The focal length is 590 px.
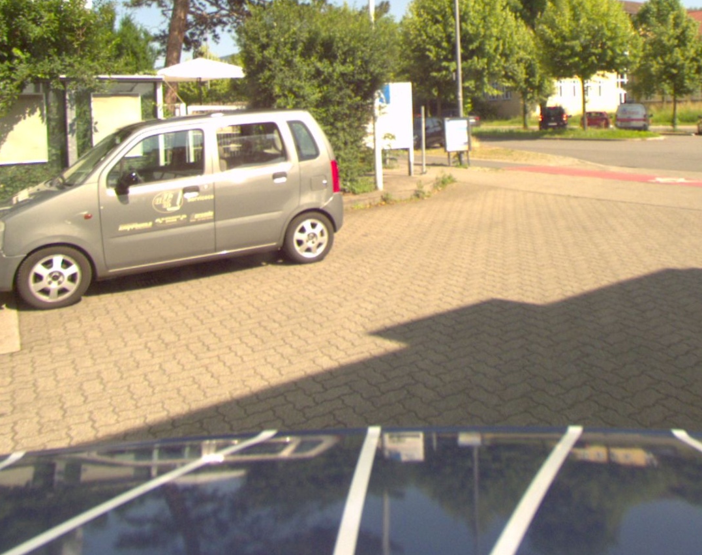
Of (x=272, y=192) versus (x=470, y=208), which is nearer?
(x=272, y=192)

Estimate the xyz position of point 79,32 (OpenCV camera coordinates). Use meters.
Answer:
(-3.42, -3.05, 7.15)

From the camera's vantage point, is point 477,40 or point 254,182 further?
point 477,40

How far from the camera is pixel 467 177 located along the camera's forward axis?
50.9 ft

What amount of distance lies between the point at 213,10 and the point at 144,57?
1193cm

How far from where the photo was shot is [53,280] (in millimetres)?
5232

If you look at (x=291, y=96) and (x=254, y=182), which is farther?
(x=291, y=96)

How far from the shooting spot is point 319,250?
21.0 ft

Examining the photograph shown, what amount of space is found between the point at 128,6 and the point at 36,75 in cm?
753

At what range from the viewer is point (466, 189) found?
42.5ft

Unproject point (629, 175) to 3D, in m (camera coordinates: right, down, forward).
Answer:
(7.88, -2.81, 16.19)

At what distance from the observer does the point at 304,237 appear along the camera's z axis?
6.19 m

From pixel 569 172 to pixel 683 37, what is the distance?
2014 centimetres

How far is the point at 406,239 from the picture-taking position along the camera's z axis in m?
8.46

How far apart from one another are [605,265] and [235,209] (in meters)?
3.99

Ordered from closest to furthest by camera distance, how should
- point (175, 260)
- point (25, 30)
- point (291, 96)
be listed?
point (175, 260)
point (25, 30)
point (291, 96)

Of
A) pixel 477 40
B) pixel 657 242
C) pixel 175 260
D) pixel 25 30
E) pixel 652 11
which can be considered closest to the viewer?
pixel 175 260

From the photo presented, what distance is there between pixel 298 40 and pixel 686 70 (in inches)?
1143

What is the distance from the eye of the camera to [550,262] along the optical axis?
22.3 ft

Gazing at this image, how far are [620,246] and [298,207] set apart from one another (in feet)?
13.2

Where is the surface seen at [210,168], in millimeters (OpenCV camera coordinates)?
(-1321, -1029, 5619)

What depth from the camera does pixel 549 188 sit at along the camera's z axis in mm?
13161

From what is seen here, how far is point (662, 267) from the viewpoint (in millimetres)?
6284
